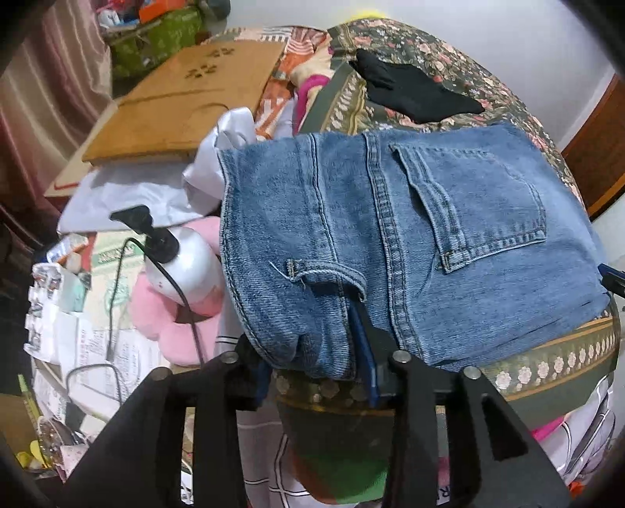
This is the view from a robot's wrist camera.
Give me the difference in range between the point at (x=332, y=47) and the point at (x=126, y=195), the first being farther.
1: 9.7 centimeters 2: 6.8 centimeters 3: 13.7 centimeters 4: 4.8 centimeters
3
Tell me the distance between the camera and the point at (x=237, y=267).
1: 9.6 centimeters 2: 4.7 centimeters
1
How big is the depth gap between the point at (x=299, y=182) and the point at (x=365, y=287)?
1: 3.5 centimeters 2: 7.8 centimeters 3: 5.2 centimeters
1
